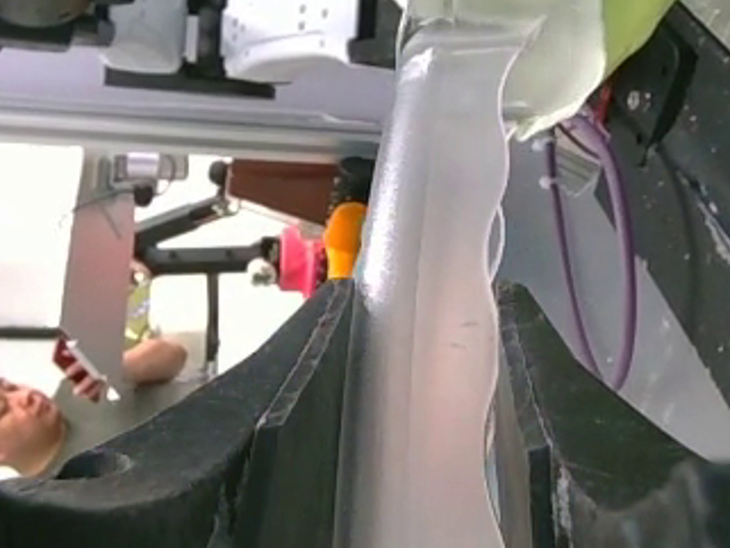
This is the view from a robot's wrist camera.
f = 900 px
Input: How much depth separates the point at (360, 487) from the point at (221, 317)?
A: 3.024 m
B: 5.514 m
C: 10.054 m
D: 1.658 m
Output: A
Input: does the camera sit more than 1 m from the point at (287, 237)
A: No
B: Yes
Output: B
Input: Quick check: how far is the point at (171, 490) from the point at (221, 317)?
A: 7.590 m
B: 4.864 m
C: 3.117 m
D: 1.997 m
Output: C
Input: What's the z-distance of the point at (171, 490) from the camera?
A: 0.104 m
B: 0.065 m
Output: B
